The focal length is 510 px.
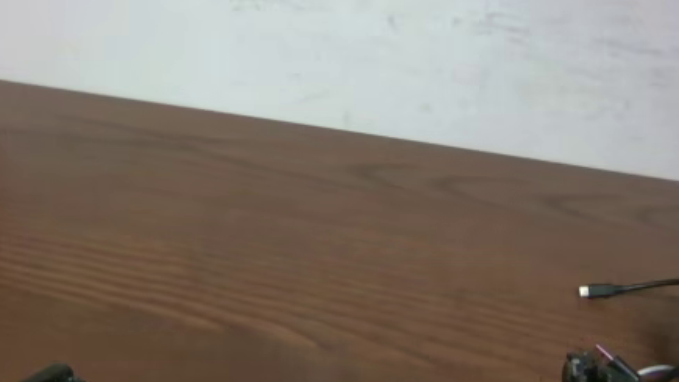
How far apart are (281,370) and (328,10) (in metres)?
0.402

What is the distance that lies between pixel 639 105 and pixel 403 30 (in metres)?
0.273

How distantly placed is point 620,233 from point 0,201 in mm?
556

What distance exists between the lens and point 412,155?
0.581 metres

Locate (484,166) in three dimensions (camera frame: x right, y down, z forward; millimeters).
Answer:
(163, -28, 576)

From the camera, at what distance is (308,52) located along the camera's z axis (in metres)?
0.584

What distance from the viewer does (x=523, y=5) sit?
0.534 metres

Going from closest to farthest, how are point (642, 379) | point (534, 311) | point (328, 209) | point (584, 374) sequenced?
point (584, 374), point (642, 379), point (534, 311), point (328, 209)

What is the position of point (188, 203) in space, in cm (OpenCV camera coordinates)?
(-13.4, 1.1, 44.8)

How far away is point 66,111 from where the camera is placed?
0.590 meters

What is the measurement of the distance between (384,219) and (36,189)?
1.018ft

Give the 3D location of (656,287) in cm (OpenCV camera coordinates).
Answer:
(25.9, 7.9, 41.0)

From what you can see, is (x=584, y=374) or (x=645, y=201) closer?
(x=584, y=374)

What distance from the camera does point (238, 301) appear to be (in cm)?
34.7

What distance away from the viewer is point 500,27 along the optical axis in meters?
0.546

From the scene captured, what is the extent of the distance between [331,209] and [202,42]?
0.906 feet

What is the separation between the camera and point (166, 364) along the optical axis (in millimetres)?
293

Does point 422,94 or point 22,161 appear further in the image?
point 422,94

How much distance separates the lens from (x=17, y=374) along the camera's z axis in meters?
0.275

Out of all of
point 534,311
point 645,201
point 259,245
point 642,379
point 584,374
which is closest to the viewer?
point 584,374

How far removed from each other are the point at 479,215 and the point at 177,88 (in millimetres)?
391

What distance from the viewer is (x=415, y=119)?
60.2cm

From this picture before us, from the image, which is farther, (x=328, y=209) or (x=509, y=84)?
(x=509, y=84)
